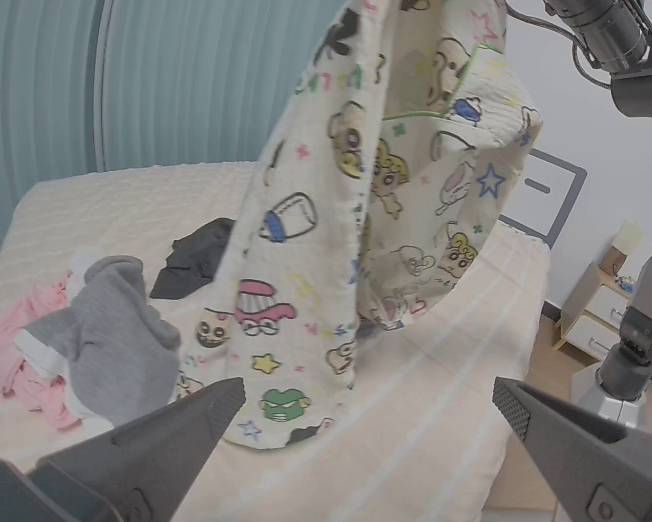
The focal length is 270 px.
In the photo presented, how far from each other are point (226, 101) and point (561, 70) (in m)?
1.900

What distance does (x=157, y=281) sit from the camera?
47.8 cm

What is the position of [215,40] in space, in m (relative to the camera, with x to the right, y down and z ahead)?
(-0.637, -1.153, 1.122)

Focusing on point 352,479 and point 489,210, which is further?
point 352,479

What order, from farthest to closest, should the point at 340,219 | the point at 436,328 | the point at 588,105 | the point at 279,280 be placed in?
1. the point at 588,105
2. the point at 436,328
3. the point at 279,280
4. the point at 340,219

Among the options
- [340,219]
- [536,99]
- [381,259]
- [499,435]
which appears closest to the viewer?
[340,219]

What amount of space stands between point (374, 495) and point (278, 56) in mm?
1951

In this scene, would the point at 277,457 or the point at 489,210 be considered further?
the point at 277,457

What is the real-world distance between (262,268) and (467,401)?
390 millimetres

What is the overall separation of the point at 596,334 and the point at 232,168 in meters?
1.895

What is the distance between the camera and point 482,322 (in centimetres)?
53.3

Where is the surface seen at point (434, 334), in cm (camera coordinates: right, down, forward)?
(21.0, 14.8, 48.4)

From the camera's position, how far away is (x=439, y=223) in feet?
0.681

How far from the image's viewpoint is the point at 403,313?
287 millimetres

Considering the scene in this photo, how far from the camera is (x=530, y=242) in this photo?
108.8 cm

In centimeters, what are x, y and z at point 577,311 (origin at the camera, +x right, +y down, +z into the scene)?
(118.6, 26.0, 91.3)

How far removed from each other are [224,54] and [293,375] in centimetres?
166.1

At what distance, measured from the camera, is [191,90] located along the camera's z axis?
121.3cm

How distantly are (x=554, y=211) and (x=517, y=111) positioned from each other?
1485mm

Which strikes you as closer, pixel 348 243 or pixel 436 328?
pixel 348 243

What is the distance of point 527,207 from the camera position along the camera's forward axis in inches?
47.62

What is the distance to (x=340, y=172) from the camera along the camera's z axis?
0.140 metres

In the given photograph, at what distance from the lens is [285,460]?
0.876 feet
